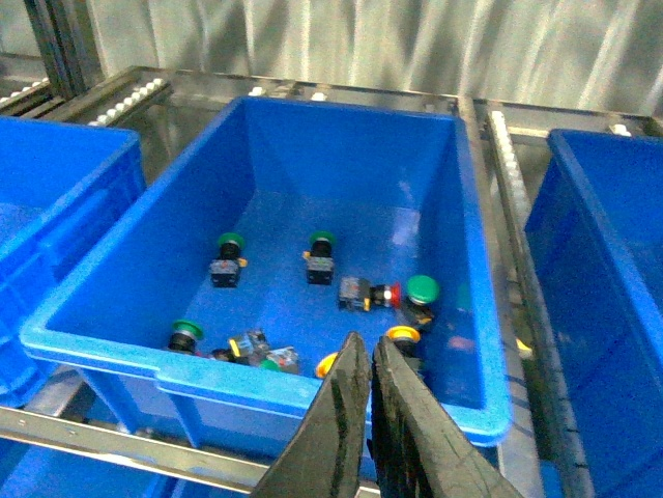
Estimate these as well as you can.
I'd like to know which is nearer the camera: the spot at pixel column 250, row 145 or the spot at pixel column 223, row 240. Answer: spot at pixel column 223, row 240
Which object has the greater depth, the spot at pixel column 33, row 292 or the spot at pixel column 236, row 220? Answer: spot at pixel column 236, row 220
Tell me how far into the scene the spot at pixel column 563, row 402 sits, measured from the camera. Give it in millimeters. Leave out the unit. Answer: 444
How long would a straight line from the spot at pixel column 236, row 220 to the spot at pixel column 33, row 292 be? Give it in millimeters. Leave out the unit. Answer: 318
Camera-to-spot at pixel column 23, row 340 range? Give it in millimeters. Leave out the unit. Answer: 300
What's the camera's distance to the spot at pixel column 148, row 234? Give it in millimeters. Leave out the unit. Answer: 439
